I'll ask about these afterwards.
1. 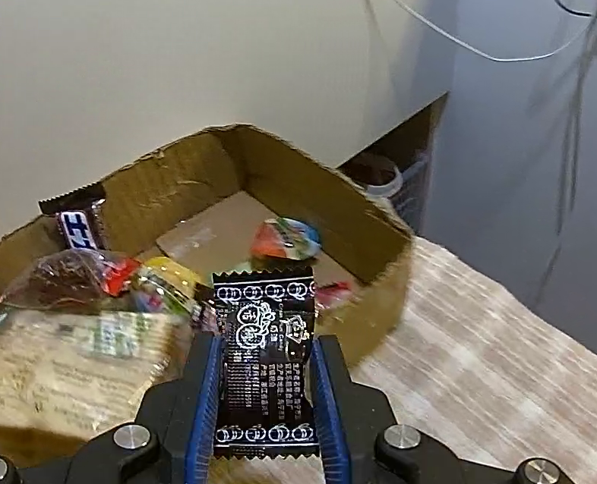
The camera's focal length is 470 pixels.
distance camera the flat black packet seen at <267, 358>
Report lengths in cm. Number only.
11.9
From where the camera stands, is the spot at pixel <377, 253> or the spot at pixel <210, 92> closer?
spot at pixel <377, 253>
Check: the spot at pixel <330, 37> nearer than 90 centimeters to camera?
yes
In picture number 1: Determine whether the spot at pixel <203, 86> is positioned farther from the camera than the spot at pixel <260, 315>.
yes
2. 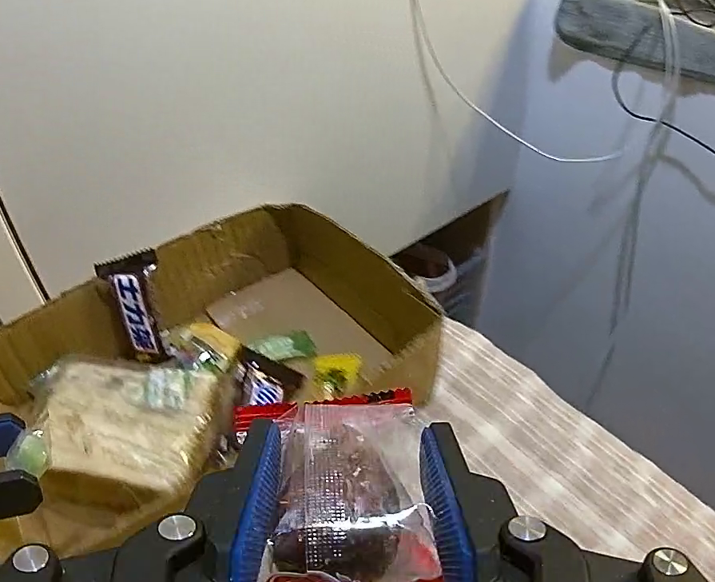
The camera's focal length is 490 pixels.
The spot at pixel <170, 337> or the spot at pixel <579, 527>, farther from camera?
spot at pixel <170, 337>
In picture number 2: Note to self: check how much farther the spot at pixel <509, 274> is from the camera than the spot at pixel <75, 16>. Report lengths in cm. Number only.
56.4
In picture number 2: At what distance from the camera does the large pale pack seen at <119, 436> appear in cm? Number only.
22.2
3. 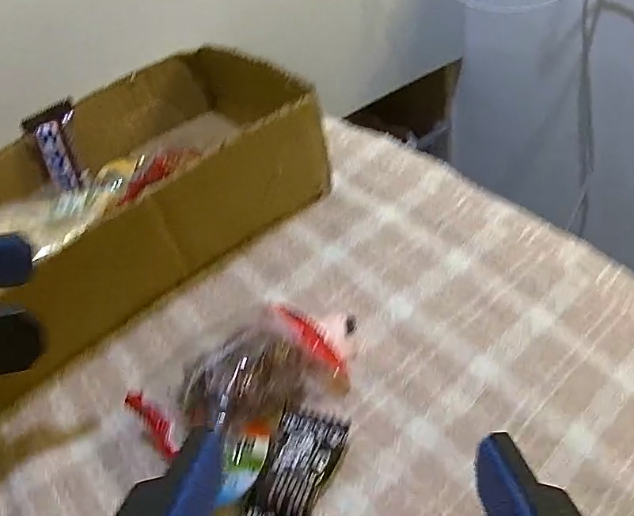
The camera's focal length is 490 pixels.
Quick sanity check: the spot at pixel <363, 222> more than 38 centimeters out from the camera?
no
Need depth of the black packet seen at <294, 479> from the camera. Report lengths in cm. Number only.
16.2
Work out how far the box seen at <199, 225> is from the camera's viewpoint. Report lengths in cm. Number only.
23.7
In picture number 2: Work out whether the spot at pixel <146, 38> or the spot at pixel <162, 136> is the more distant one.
spot at pixel <162, 136>
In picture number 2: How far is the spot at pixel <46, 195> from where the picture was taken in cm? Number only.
29.6
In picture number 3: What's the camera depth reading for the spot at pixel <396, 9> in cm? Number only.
55.7
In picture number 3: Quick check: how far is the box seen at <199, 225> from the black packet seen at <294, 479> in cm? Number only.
13.1
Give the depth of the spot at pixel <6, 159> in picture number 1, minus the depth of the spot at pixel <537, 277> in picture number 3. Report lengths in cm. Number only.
6.6
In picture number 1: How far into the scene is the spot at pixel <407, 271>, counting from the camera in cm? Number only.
22.7
